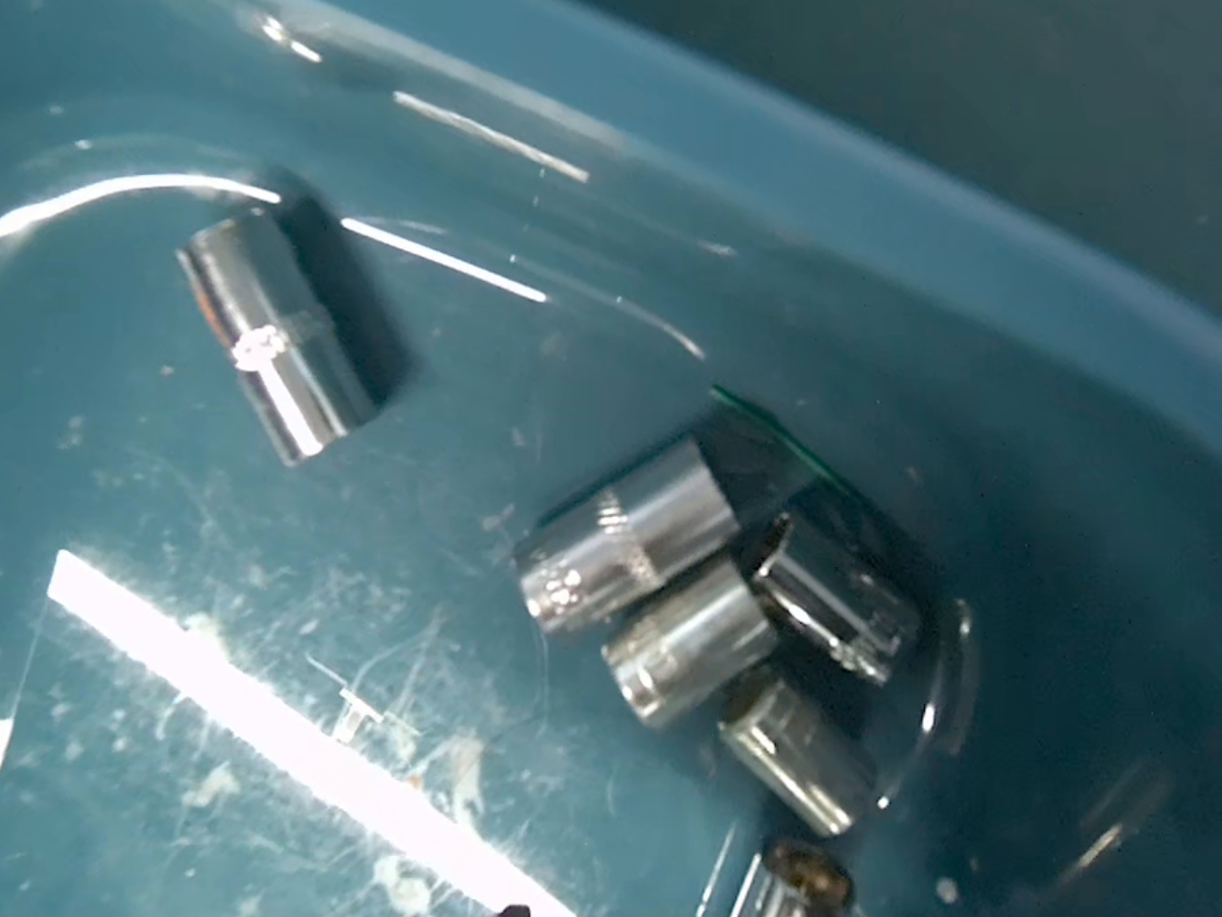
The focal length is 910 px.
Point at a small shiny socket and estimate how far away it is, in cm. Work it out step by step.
Position in the image: (251, 285)
Opposite edges: (231, 358), (324, 308)
Apparent size = √((324 − 231)² + (358 − 308)²) = 106 px
Actual size ≈ 1.1 cm
Distance = focal length × actual size / apparent size = 910 × 1.1 / 106 = 9.4 cm
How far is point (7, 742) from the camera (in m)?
0.12
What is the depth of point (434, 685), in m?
0.12
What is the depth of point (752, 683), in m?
0.11
